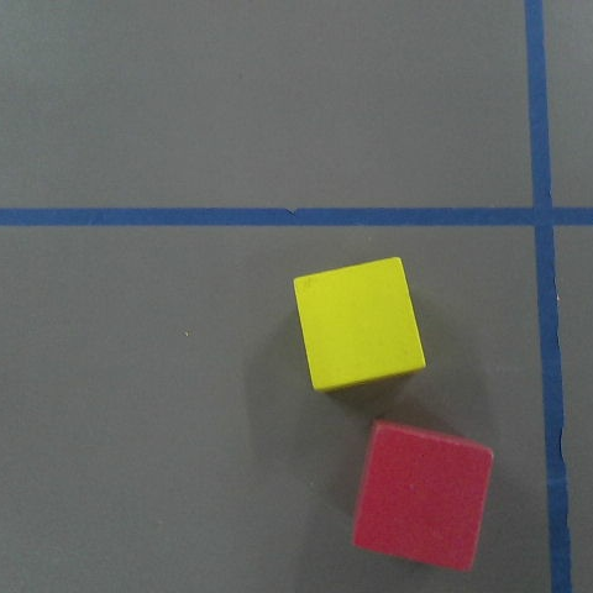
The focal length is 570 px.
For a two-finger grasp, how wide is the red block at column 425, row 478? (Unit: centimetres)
5.1cm.
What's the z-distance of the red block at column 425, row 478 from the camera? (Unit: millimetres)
240mm.
